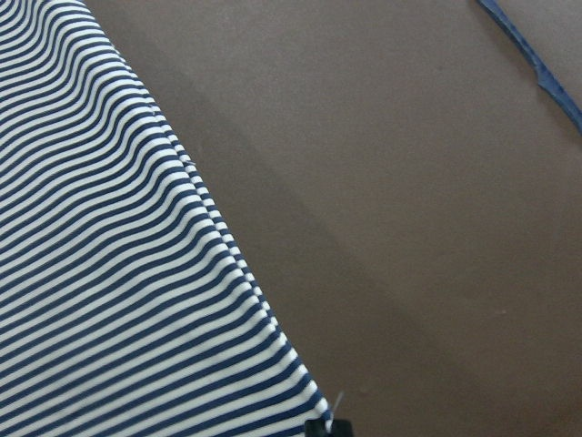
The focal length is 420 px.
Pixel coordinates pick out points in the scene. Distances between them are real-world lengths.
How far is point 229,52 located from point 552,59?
175mm

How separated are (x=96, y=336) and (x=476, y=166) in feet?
0.638

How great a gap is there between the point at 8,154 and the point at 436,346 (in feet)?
0.727

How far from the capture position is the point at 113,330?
17.1cm

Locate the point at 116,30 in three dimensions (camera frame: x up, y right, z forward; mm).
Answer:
(106, -99, 238)

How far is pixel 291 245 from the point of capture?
0.691 feet

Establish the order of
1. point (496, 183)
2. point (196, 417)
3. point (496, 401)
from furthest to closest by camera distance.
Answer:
1. point (496, 183)
2. point (496, 401)
3. point (196, 417)

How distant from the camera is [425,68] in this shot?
227 mm

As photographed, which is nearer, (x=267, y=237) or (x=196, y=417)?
(x=196, y=417)

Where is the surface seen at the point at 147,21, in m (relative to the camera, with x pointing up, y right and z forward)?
(0.111, -0.082, 0.239)

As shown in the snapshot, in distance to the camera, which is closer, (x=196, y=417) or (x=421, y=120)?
(x=196, y=417)

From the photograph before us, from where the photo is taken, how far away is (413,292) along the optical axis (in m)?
0.204

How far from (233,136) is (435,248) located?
4.66 inches

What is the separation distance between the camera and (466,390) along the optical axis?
19.5 cm

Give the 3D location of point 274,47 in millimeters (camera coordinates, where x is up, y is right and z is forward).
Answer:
(94, -10, 233)

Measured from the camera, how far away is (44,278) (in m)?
0.182

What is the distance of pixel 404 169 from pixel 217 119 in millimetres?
102

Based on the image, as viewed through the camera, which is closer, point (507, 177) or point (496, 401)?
point (496, 401)

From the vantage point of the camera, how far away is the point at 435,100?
22.3 centimetres

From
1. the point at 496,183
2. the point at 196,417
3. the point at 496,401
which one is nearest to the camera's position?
the point at 196,417

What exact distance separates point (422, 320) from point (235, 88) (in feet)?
0.503

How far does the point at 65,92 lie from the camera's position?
201mm

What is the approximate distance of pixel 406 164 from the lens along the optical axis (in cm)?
21.7
